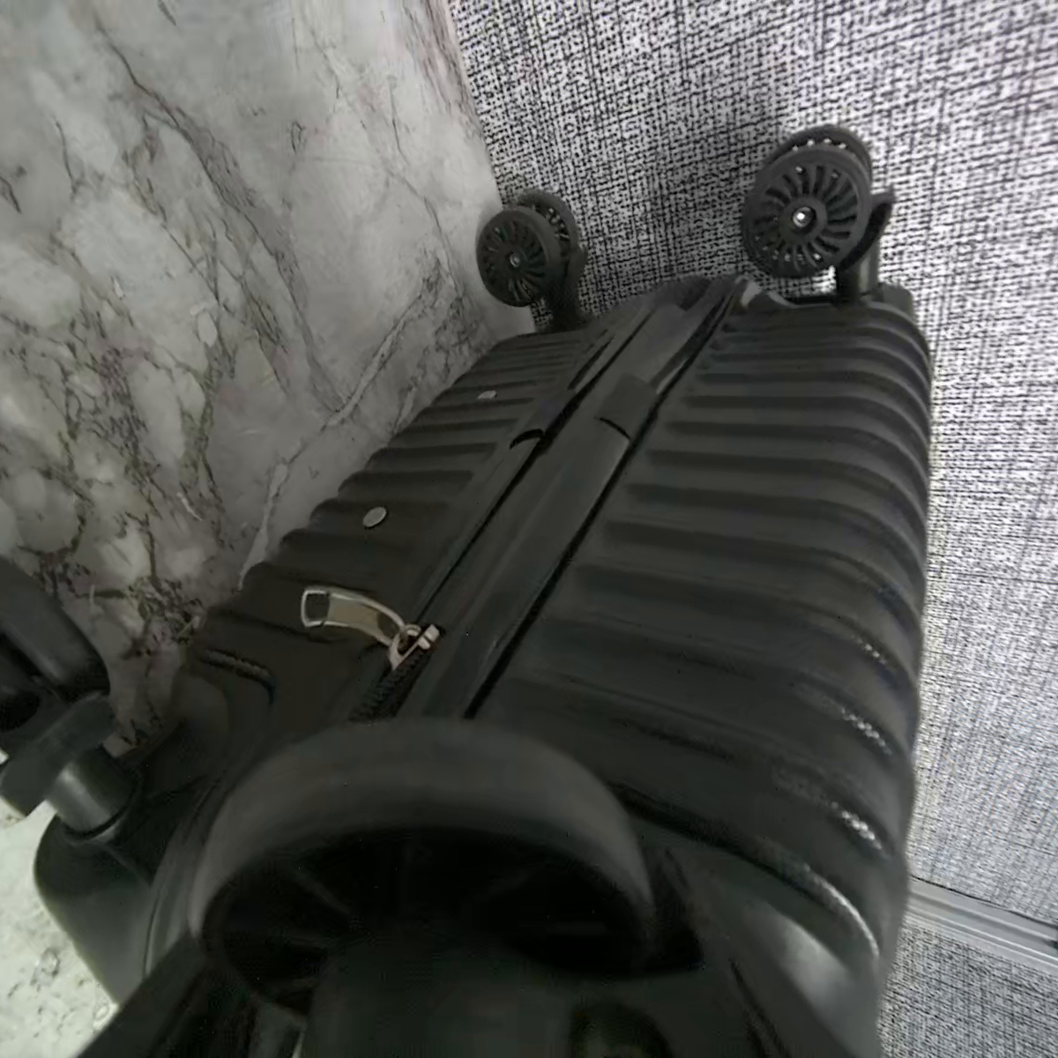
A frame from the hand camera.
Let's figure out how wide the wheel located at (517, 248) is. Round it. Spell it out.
four centimetres
